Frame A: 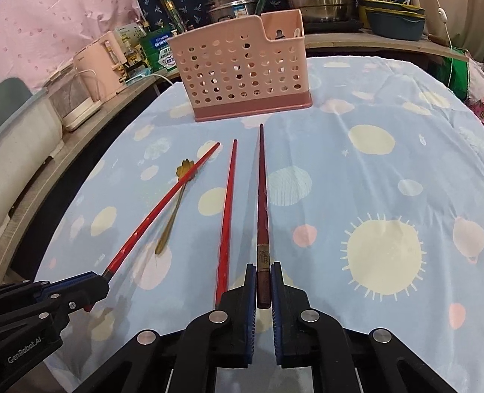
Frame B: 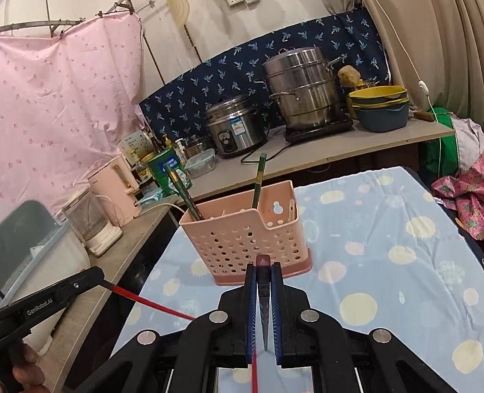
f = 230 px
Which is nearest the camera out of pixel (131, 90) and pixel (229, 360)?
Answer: Pixel (229, 360).
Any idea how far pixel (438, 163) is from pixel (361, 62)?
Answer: Around 24.0 inches.
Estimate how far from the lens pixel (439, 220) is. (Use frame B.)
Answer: Around 12.4 inches.
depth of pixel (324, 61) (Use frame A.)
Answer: Around 18.2 inches.
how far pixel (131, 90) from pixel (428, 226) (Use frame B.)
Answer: Around 60.2 inches.
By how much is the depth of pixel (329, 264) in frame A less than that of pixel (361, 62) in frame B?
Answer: 29.7 inches.
